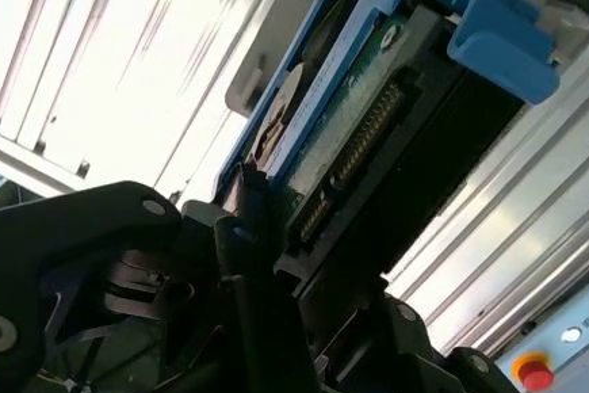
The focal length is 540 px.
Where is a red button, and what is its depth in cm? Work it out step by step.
Location: (535, 374)
Edge pixels: (527, 362), (545, 389)
Apparent span = sqrt((545 - 527)**2 + (389 - 362)**2) = 32 px
True span ~ 3.0 cm
Distance from the camera = focal length * true span / apparent span = 540 * 3.0 / 32 = 50.6 cm
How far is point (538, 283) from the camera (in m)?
0.516
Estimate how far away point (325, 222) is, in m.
0.118
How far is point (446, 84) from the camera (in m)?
0.102
